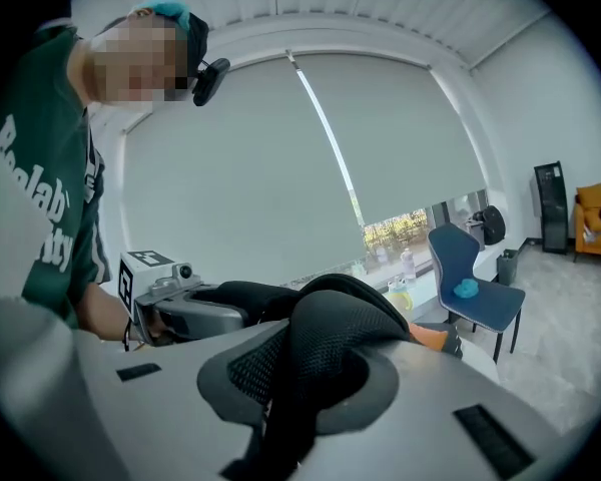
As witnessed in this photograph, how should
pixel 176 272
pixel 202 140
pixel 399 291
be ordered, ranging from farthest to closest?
pixel 202 140, pixel 399 291, pixel 176 272

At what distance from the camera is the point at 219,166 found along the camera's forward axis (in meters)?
0.91

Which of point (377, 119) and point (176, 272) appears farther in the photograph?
point (377, 119)

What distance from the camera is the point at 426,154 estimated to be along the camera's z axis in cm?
96.7

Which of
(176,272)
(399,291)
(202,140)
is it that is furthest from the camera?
(202,140)

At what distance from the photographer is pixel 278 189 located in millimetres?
932

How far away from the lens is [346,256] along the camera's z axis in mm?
963

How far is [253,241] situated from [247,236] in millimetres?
47

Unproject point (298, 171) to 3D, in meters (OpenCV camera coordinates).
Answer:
(-0.010, -0.445, 0.932)

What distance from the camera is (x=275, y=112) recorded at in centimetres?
90.5

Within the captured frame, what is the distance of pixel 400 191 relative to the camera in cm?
96.7

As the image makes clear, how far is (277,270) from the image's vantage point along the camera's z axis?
0.95m

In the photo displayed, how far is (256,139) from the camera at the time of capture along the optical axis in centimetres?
91.0

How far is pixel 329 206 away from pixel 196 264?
98.3 cm

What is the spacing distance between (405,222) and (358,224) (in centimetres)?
61.4

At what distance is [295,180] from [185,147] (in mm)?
902

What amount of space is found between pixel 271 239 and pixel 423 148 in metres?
1.45

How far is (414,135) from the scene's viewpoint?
0.96 metres

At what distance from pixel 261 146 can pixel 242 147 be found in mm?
133

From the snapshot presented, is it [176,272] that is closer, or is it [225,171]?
[176,272]

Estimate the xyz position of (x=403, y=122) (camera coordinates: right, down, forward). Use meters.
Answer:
(0.866, -1.004, 0.948)

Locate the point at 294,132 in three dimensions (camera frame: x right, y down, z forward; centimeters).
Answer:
(-3.8, -74.2, 91.9)
